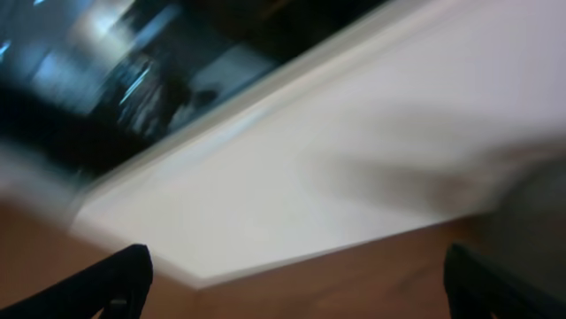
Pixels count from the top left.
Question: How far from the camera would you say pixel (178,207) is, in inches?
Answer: 20 inches

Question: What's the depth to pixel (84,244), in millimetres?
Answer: 573 millimetres

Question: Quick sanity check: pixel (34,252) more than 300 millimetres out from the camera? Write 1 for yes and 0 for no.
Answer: 1

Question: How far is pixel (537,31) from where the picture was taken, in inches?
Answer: 10 inches

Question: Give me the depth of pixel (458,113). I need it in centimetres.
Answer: 34 centimetres

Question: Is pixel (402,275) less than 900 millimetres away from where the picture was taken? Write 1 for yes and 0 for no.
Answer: 1

